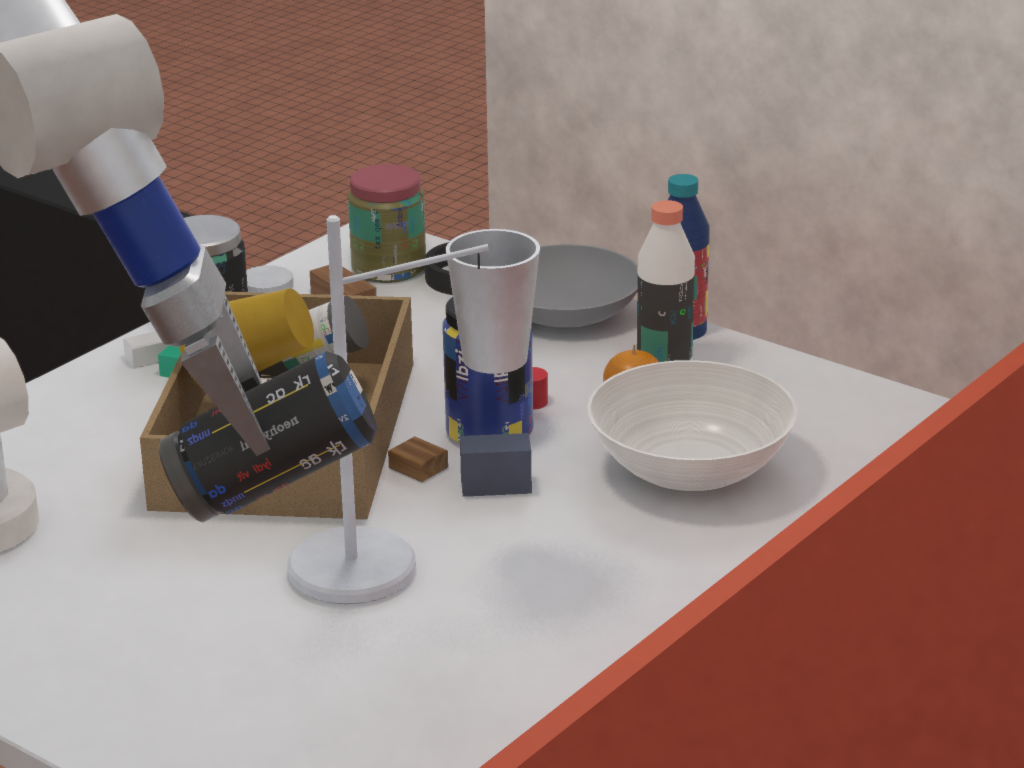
> Between the point at x=736, y=299 and the block at x=496, y=464, what's closest to the camera?
The block at x=496, y=464
> How distant is the jar at x=386, y=220 from the point at x=515, y=321? Roughly is fine.
0.6 m
> Where along the depth axis is the jar at x=386, y=220, counting from the camera? Roughly is fine.
2.5 m
